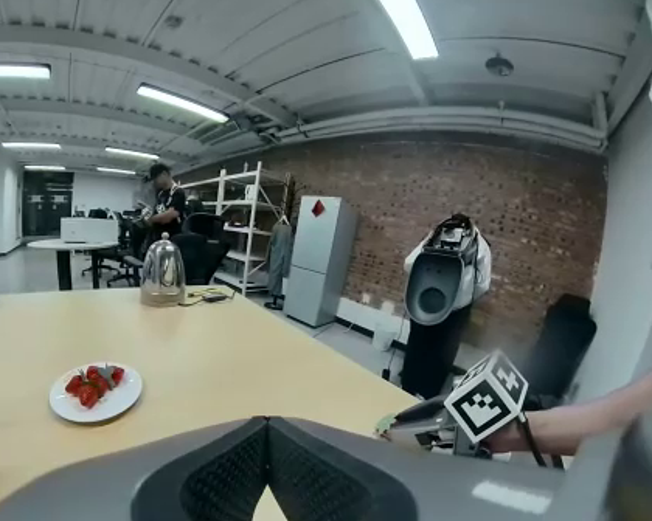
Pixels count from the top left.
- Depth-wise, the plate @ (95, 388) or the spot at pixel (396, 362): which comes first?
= plate @ (95, 388)
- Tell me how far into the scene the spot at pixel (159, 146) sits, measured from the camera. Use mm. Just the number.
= 4259
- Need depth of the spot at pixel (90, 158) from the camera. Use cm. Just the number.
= 371.3
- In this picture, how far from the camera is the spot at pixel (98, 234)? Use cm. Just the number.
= 168.1
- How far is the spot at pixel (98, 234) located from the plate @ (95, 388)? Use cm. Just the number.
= 247.7
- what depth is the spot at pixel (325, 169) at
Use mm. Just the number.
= 3352
